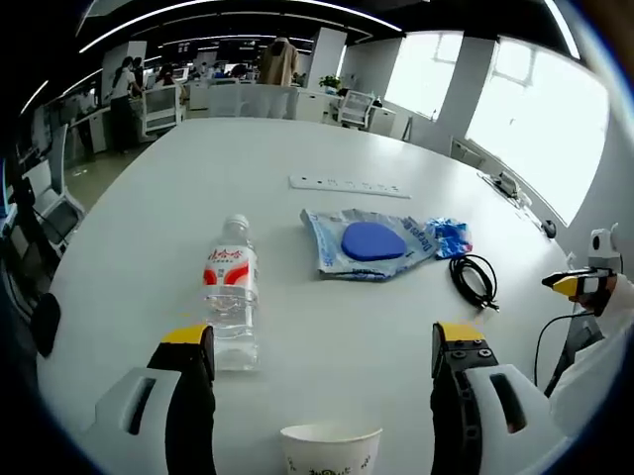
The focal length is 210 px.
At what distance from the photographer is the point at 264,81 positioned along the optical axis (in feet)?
6.323

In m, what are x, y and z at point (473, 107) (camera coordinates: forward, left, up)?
(1.807, -1.956, 1.668)

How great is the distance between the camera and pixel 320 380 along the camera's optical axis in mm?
162

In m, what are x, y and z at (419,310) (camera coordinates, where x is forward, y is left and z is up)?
(0.244, -0.128, -0.099)

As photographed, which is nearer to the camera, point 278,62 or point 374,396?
point 374,396

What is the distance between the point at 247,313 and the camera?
0.154 metres

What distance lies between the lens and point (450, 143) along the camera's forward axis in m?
1.303

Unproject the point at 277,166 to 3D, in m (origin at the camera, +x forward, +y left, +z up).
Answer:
(0.451, 0.102, 0.156)

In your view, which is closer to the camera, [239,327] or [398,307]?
[239,327]

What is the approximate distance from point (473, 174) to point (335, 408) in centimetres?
137.1

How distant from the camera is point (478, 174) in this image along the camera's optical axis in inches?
43.38

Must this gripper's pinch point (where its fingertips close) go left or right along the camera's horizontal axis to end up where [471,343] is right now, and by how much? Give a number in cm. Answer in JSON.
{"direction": "right", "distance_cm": 7.3}

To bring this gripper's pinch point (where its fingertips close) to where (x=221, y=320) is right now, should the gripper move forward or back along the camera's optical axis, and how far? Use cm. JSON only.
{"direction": "forward", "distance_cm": 2.1}

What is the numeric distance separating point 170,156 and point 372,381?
0.618 metres

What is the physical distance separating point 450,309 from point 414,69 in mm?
4246

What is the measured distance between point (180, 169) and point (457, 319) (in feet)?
1.949

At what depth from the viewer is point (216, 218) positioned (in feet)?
0.955

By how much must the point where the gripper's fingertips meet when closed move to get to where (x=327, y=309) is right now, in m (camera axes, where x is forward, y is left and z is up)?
(0.100, -0.008, -0.032)

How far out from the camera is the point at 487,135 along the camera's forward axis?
1756 mm

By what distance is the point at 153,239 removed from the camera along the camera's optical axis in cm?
23.0

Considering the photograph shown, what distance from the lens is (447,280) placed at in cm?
29.5

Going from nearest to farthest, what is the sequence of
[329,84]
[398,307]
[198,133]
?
[398,307] < [198,133] < [329,84]

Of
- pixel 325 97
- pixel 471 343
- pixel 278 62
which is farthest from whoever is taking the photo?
pixel 325 97

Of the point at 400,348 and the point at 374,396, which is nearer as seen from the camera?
the point at 374,396

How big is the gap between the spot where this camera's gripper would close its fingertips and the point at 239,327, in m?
0.071

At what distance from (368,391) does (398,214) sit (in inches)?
13.21

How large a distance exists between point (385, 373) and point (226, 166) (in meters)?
0.469
